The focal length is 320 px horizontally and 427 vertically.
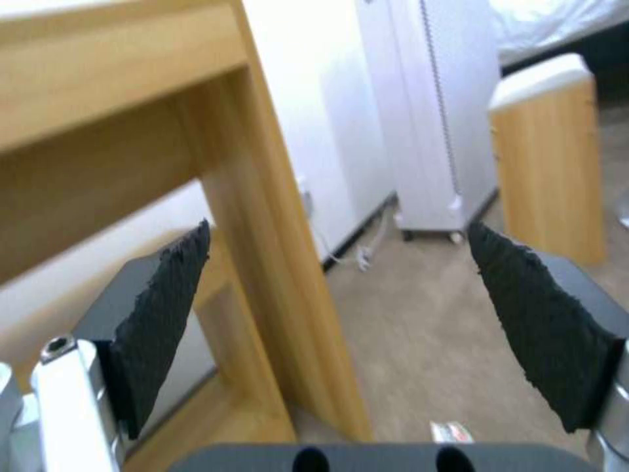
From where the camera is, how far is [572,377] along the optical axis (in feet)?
0.253

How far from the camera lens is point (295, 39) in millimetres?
1480

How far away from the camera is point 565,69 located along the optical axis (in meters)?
0.866

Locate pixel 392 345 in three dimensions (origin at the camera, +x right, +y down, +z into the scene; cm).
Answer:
(24.5, 26.2, 100.9)

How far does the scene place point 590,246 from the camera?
908mm

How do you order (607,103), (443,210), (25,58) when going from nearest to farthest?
(25,58) → (443,210) → (607,103)

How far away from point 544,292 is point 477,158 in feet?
4.632

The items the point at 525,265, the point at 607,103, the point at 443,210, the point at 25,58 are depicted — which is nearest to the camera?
the point at 525,265

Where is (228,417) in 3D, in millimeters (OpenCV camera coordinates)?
(-243, 384, 894)

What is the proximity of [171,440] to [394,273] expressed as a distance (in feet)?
3.043

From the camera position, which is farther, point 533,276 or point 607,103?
point 607,103

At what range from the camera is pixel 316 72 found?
61.51 inches

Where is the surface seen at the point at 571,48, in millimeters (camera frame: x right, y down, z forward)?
(1537, -842, 1898)

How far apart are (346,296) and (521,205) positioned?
681 millimetres

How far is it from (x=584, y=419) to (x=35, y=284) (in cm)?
114.5

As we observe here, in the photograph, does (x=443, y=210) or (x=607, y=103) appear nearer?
(x=443, y=210)

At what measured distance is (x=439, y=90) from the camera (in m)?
1.138

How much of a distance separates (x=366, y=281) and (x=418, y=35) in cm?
74.2

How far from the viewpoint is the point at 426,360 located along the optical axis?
907 mm

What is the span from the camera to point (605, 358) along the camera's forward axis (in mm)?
69

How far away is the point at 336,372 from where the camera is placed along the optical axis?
72.0 cm

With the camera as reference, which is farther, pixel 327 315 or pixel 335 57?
pixel 335 57

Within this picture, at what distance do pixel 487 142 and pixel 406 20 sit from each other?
0.560 metres
